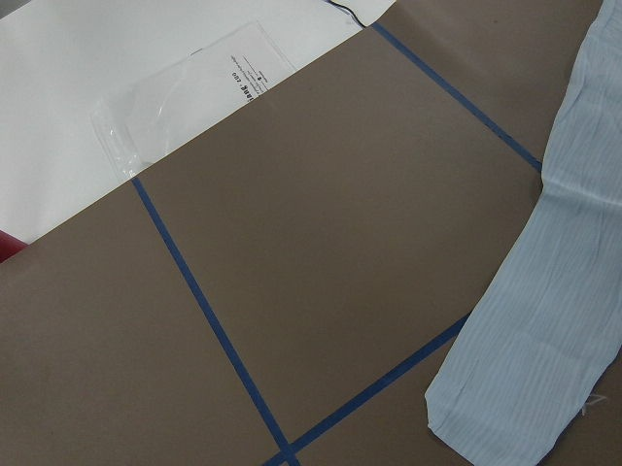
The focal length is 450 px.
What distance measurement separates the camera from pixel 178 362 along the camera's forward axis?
1.626 feet

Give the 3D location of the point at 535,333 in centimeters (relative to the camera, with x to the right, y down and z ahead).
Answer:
(22.0, 9.6, 44.4)

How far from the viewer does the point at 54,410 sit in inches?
19.58

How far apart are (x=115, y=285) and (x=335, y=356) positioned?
0.281 m

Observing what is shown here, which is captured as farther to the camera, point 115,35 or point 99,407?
point 115,35

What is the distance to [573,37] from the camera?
22.73 inches

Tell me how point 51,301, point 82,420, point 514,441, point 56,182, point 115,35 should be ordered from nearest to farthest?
point 514,441, point 82,420, point 51,301, point 56,182, point 115,35

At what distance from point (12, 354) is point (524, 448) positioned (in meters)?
0.563

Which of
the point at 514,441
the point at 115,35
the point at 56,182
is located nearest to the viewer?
the point at 514,441

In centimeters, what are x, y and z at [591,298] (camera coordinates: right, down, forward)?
(27.8, 6.2, 44.7)

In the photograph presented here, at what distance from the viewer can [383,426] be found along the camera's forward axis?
436mm

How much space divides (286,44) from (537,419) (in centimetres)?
68.9

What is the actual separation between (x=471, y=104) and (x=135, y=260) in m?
0.460

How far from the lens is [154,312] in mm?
525

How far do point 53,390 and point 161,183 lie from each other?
0.903ft

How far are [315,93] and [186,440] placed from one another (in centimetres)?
45.0

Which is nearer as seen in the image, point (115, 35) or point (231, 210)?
point (231, 210)

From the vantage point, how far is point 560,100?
544mm

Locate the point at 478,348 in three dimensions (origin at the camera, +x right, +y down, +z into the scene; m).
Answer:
(0.166, 0.111, 0.448)

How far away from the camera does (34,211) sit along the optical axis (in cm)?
75.2

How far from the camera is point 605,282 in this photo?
450mm

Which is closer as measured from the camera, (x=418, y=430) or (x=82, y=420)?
(x=418, y=430)

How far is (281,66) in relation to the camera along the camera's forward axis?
30.73 inches
